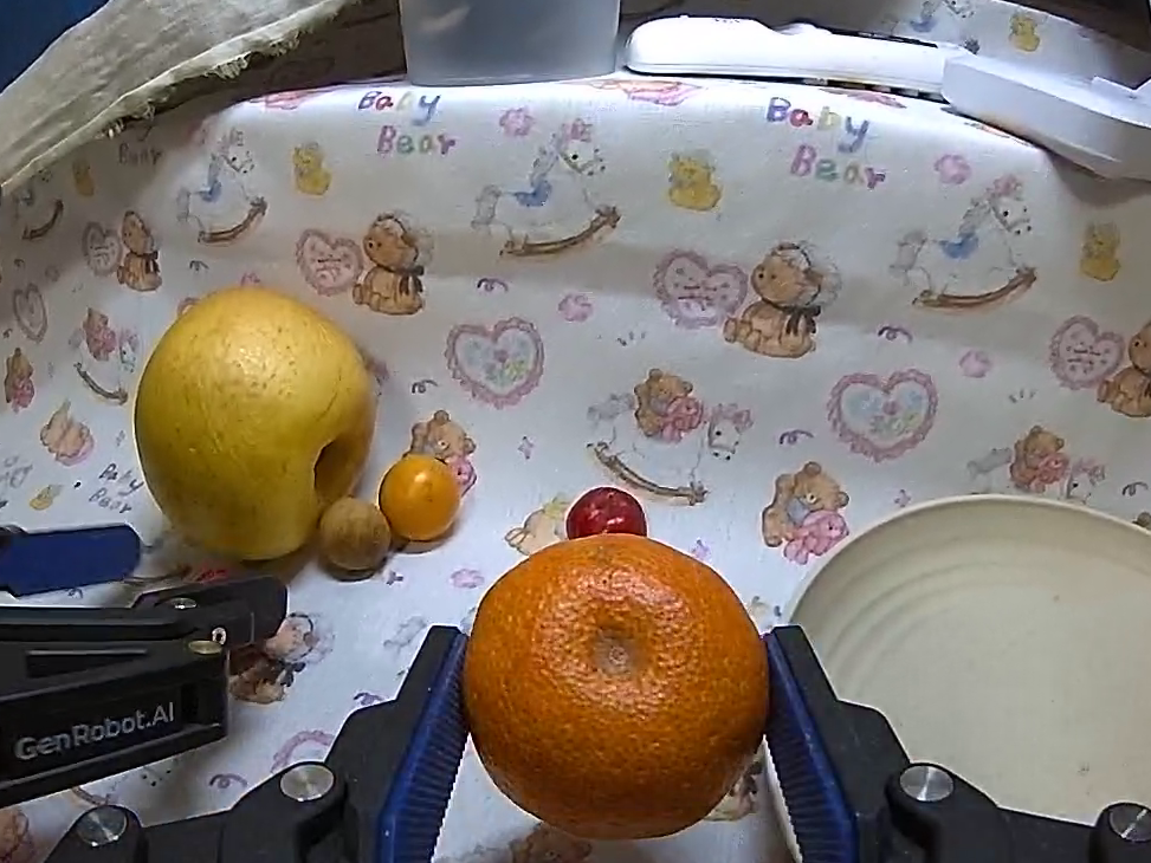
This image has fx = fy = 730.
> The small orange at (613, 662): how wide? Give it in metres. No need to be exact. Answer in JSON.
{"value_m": 0.05}
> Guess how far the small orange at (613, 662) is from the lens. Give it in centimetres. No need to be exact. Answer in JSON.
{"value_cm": 10}
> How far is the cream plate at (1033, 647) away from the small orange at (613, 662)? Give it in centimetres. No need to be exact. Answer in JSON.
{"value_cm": 17}
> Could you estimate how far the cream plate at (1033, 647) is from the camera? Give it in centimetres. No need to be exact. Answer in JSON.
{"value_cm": 20}
